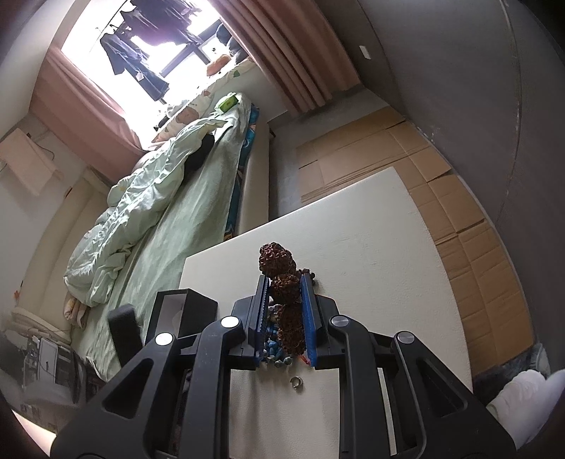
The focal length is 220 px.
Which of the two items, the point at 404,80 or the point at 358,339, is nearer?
the point at 358,339

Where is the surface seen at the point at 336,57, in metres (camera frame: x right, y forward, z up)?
(0.373, 1.137, 1.171)

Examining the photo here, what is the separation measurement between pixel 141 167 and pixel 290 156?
1217 millimetres

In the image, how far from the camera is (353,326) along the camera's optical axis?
70 millimetres

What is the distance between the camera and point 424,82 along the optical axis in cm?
52.0

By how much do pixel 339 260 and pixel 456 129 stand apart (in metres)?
0.67

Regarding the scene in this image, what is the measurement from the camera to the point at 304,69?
120.2 cm

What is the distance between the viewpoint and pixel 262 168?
109.4 cm

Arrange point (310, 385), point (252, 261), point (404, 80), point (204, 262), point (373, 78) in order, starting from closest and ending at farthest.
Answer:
point (310, 385), point (252, 261), point (204, 262), point (404, 80), point (373, 78)

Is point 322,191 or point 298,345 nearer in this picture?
point 298,345

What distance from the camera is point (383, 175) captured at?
0.27 m

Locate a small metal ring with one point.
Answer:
(296, 382)

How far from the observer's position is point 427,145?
0.77 metres

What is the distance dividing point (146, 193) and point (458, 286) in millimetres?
1148

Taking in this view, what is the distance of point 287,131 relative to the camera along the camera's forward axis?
5.104 feet

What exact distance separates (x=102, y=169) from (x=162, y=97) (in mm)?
1211

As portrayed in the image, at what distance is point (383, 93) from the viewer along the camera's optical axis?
104.2 centimetres

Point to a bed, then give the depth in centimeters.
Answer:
(170, 212), 69.4 centimeters

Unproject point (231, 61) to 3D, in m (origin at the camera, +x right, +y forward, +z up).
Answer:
(-0.501, 1.612, 1.589)
